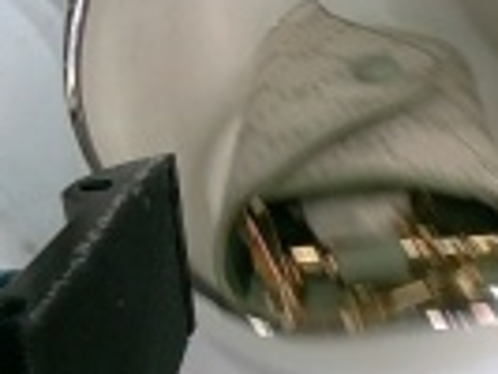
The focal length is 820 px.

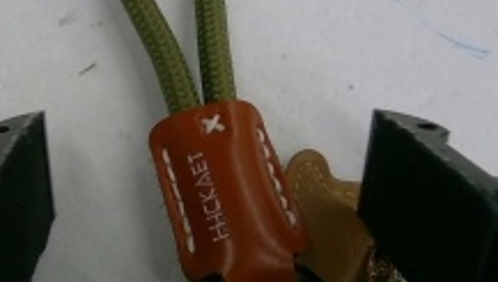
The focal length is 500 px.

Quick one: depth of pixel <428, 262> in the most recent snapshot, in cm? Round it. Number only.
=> 8
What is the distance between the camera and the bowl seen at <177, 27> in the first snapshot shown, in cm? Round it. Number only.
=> 21
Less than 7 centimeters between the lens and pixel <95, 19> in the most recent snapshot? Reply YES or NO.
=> NO
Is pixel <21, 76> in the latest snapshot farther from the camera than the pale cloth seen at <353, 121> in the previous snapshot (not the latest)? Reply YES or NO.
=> NO
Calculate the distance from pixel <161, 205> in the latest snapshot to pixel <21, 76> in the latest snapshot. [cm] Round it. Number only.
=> 4
